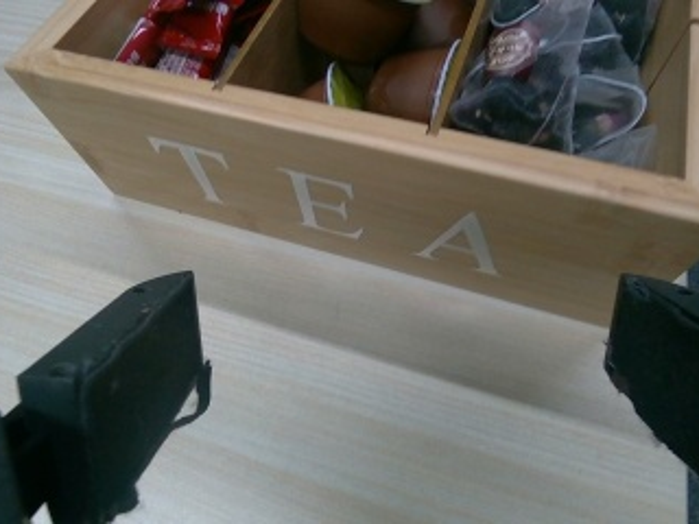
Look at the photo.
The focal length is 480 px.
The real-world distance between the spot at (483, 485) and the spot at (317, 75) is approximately 17.7 cm.
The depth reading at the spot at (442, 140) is 13.5 cm.
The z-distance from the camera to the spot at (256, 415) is 17.8 cm.
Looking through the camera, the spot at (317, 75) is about 21.0 cm away.
